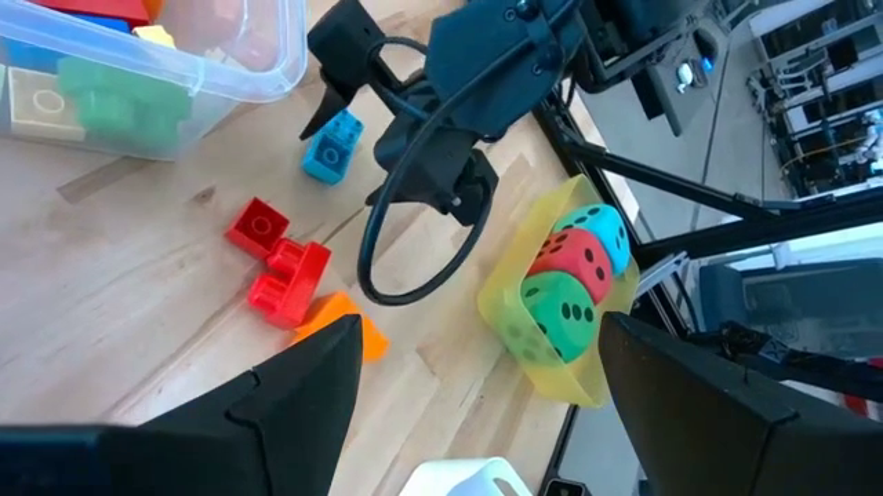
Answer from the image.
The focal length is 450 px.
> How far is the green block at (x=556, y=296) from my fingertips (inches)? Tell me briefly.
The fingertips are 15.0 in from the green block at (x=556, y=296).
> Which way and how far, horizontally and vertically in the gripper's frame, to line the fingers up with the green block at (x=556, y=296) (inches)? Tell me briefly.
You'd move 4.2 in right and 5.9 in down.
